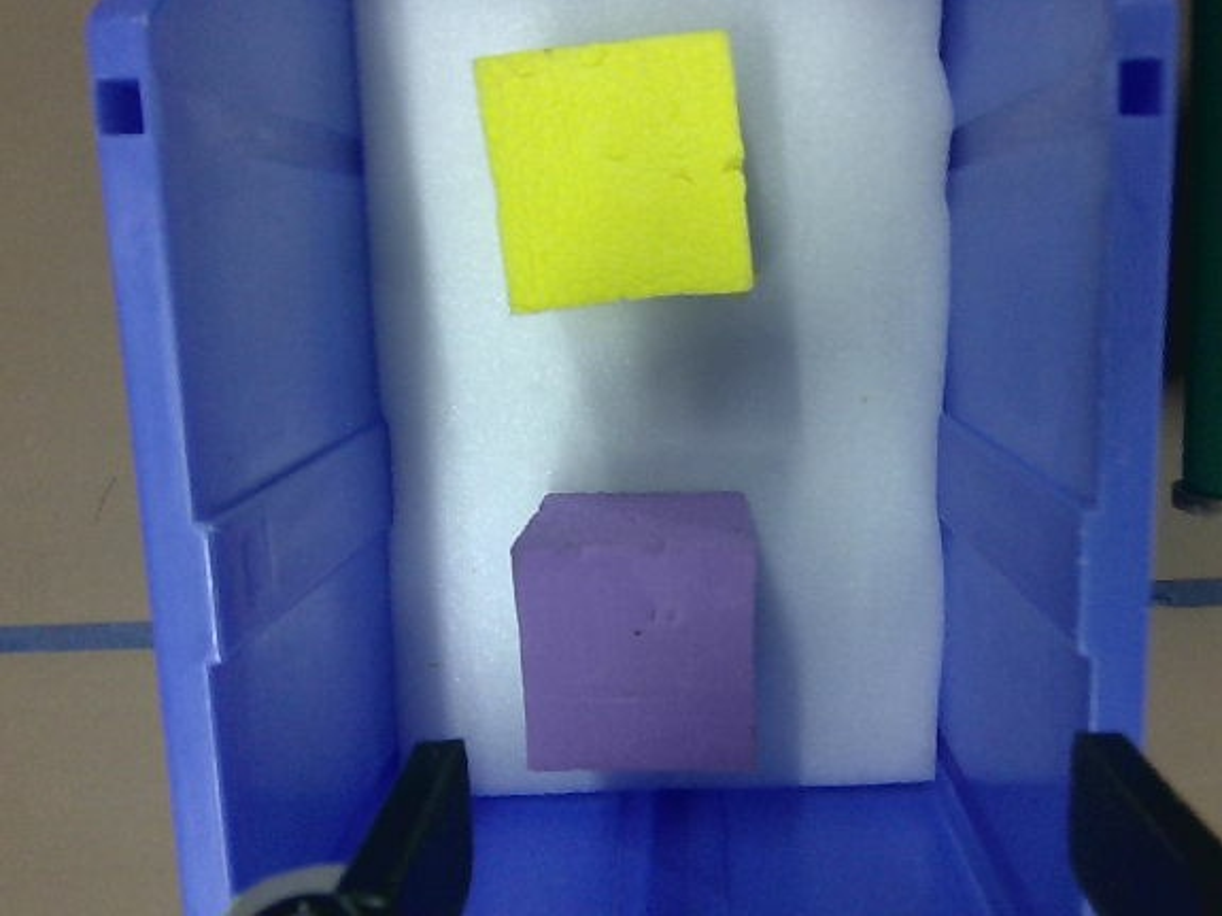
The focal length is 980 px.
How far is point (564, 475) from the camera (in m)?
0.291
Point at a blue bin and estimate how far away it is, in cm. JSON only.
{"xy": [219, 32], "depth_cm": 19.8}
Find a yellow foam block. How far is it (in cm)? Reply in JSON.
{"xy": [617, 151], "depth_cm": 22.4}
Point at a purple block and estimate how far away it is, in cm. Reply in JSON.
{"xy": [634, 585], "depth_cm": 23.6}
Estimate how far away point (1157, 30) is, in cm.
18.1
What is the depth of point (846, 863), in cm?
28.5
